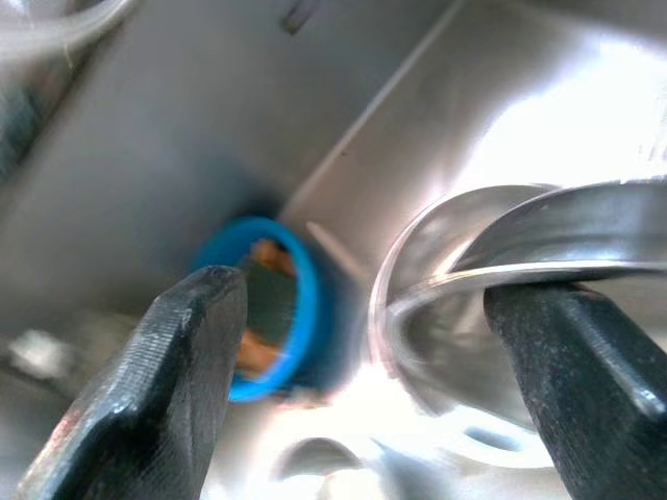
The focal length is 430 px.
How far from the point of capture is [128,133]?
1.004 feet

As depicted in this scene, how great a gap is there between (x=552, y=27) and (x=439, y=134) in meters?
0.114

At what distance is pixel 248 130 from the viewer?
1.161 ft

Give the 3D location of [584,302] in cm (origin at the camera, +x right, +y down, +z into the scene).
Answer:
(4.2, 0.9, 7.0)

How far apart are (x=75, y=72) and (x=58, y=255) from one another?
155mm

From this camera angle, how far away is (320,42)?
1.095ft

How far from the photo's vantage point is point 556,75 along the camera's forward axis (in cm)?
30.9

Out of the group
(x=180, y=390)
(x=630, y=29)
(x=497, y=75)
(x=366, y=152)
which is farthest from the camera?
(x=366, y=152)

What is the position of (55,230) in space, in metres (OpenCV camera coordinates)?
(-0.223, -0.014, 0.326)

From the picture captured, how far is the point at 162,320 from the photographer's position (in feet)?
0.220

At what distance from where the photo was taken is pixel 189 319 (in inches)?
2.65

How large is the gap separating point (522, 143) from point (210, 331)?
0.300 m

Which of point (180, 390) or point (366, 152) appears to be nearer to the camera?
point (180, 390)

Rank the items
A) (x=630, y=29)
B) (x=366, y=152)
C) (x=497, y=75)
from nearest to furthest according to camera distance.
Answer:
(x=630, y=29) < (x=497, y=75) < (x=366, y=152)

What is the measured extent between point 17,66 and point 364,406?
332 millimetres

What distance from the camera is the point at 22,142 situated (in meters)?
0.275

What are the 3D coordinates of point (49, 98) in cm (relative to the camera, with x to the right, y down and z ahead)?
(-18.7, -9.8, 26.8)

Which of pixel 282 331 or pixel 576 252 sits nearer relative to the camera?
pixel 576 252

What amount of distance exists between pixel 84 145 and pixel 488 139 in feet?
0.991

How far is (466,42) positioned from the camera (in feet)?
1.183

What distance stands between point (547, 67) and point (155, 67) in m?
0.288

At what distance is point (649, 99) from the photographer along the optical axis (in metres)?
0.266
